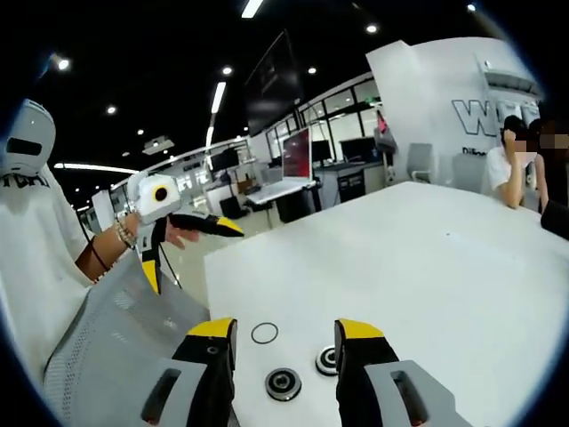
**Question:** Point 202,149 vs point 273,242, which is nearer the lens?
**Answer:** point 273,242

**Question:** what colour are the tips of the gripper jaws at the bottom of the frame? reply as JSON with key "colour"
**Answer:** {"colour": "yellow"}

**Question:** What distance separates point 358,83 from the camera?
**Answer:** 2.56 m

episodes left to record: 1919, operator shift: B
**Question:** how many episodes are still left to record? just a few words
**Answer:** 1919 episodes

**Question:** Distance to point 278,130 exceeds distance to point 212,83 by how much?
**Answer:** 2.83 m

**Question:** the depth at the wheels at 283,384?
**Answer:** 0.16 m

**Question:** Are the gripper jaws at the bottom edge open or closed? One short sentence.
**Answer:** The jaws are open.

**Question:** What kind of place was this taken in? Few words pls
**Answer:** an open office or lab

